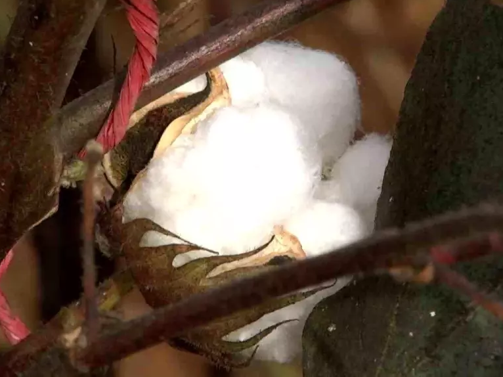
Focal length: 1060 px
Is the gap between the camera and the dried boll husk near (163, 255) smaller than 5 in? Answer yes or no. No
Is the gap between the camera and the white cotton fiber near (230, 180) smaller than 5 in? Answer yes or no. No
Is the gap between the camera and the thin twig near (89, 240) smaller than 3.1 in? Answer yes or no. No
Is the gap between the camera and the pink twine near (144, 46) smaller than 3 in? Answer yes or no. No
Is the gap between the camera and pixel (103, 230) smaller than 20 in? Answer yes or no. Yes
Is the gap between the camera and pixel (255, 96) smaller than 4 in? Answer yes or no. No
